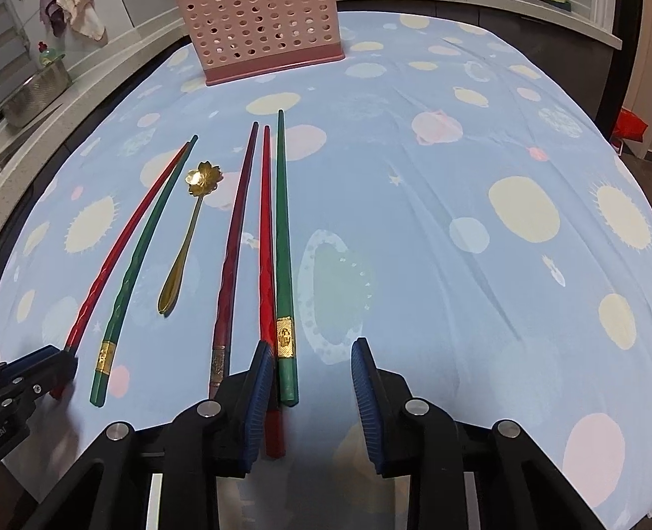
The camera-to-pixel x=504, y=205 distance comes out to one hundred sixty-five millimetres.
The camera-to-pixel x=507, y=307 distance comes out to one hundred thirty-one millimetres.
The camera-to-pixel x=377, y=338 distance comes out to one hundred thirty-three millimetres.
